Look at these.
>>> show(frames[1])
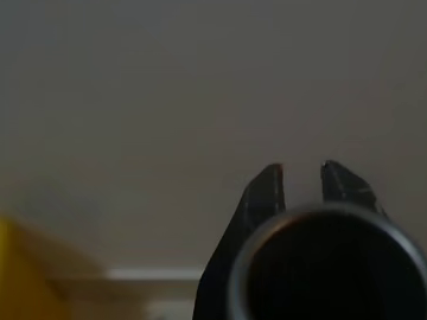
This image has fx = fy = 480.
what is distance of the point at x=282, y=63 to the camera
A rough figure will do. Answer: 0.46 m
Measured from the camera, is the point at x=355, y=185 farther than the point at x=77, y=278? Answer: Nope
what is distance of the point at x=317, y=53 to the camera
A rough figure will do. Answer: 0.45 m
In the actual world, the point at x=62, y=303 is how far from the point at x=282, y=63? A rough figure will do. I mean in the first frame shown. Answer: 0.58 m
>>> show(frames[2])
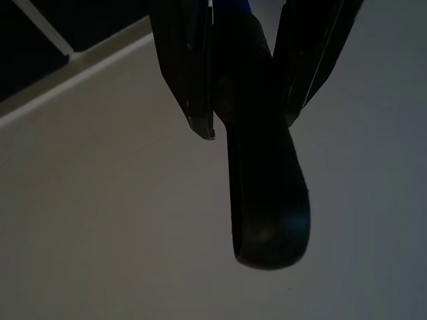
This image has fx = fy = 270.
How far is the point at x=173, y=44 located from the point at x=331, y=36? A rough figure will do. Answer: 0.04 m
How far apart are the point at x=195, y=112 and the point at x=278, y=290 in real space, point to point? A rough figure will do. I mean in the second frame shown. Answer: 0.33 m
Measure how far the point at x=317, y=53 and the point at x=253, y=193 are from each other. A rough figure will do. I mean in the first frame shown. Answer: 0.40 m
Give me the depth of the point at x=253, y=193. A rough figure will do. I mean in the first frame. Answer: 0.08 m
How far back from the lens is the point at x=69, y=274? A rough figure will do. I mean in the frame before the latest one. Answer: 0.83 m
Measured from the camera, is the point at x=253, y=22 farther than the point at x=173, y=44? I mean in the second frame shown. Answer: Yep
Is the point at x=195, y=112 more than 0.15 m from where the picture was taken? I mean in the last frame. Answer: Nope
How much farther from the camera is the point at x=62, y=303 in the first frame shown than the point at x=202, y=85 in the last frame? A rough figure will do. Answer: 0.75 m
